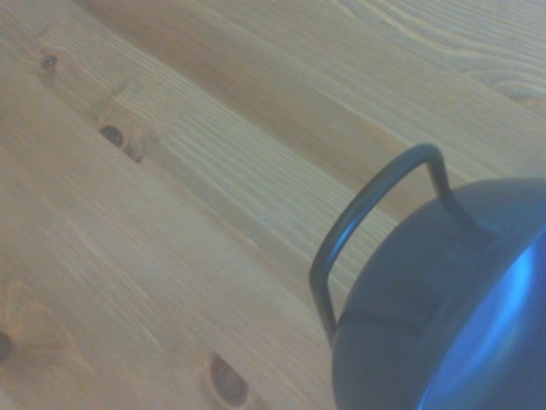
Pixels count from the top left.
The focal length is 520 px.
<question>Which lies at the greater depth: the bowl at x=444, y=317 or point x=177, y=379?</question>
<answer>The more distant is point x=177, y=379.</answer>
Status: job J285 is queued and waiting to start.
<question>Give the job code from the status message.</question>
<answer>The job code is J285.</answer>
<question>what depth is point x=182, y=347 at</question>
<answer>Point x=182, y=347 sits about 10.2 in away.</answer>
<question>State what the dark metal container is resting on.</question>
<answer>The dark metal container is resting on a wooden surface.</answer>
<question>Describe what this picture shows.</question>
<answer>A dark, rounded metal pan or bowl with a looped handle sits at the lower right on a light wooden surface with knots and visible grain.</answer>
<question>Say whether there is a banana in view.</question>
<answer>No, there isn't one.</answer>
